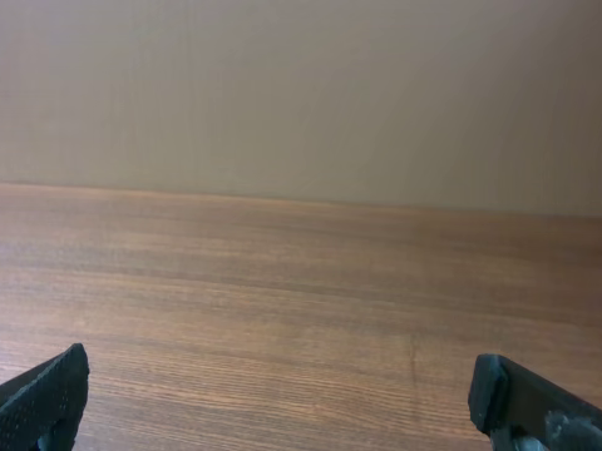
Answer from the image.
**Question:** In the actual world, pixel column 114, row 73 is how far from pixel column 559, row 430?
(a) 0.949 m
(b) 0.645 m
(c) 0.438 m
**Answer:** b

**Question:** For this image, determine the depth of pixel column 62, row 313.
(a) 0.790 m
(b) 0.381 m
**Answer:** b

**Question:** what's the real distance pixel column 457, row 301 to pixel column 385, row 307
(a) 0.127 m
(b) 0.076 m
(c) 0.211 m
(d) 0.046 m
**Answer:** b

